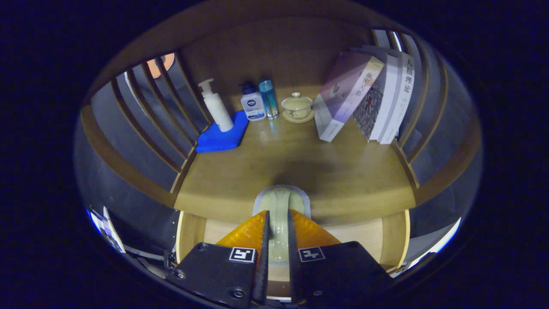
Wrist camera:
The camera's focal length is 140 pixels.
Between the wooden countertop at (325, 172) and the blue cloth at (223, 134), the one that lies farther from the camera is the blue cloth.
The photo places the spot at (285, 61) at a depth of 10.3 inches.
As the crow flies, the lidded tea cup at (297, 107) to the spot at (359, 137) is 6.7 inches.
Relative to the camera, the white pump bottle at (216, 107) sits at a depth of 12.1 inches.
The distance of the blue cloth at (223, 134) from the open drawer at (358, 236) is about 17.8 inches.
From the lens, the spot at (219, 146) is about 12.8 inches away.
By my estimate, the open drawer at (358, 236) is 8.9 inches from the camera.
When the spot at (340, 76) and the small white bottle at (252, 103) are compared by camera distance, the farther is the small white bottle at (252, 103).
